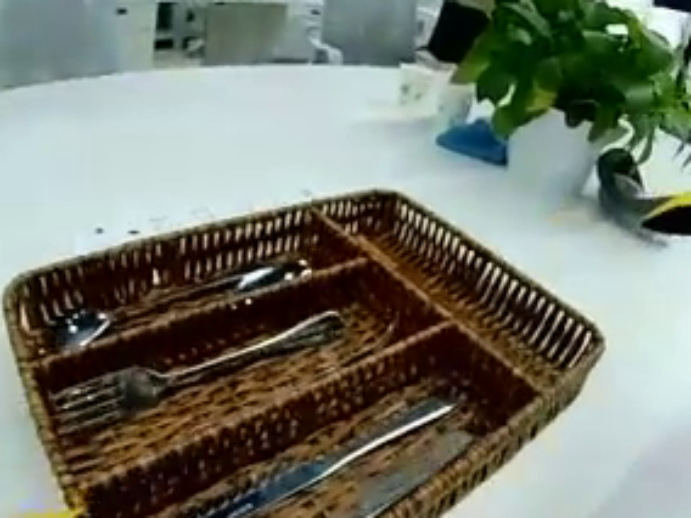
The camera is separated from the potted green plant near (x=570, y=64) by 23 in.
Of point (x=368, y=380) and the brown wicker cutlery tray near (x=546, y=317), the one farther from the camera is the brown wicker cutlery tray near (x=546, y=317).
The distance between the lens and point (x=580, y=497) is 11 in.
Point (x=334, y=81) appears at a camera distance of 41 in.
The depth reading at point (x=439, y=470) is 11 in.
